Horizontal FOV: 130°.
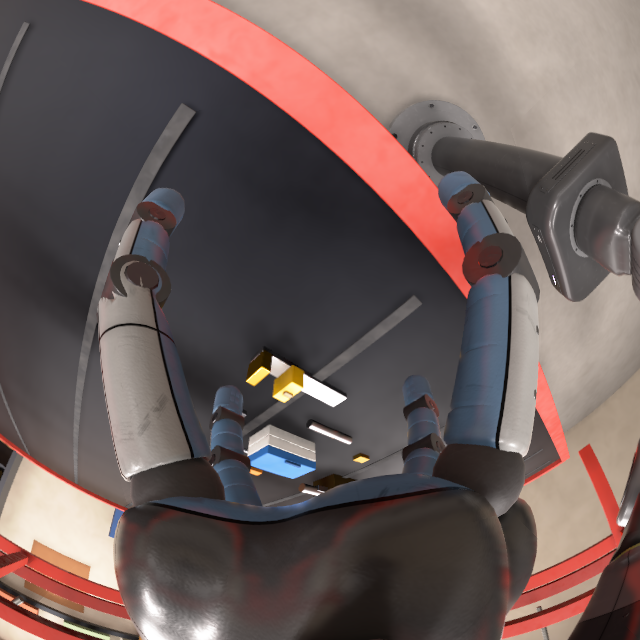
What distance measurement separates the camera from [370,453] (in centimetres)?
72.6

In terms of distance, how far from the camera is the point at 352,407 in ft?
1.902

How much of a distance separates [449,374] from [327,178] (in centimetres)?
44.4

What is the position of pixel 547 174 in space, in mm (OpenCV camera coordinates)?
(414, -264, 346)

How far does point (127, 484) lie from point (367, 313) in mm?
1440

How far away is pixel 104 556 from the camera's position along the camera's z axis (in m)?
2.360

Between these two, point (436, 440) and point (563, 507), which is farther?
point (563, 507)

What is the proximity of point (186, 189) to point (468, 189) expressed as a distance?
1.096 ft

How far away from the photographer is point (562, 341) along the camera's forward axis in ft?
5.701

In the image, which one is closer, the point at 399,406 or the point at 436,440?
the point at 436,440

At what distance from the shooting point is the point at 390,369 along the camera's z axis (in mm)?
512

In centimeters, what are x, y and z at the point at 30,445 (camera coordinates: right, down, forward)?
(-172.0, 74.6, 91.2)

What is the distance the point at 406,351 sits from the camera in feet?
1.593

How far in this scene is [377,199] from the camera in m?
0.326

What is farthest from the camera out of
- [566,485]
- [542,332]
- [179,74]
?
[566,485]

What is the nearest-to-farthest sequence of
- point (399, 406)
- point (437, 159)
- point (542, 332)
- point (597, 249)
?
point (597, 249), point (399, 406), point (437, 159), point (542, 332)

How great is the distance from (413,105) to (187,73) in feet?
3.202

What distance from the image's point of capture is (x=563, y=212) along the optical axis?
32.7 cm

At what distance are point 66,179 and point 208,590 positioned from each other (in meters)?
0.496

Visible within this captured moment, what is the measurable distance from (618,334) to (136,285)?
3635 mm

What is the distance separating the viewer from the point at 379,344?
472mm

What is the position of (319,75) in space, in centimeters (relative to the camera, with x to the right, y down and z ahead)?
(-0.1, -24.8, 21.1)

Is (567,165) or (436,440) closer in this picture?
(436,440)
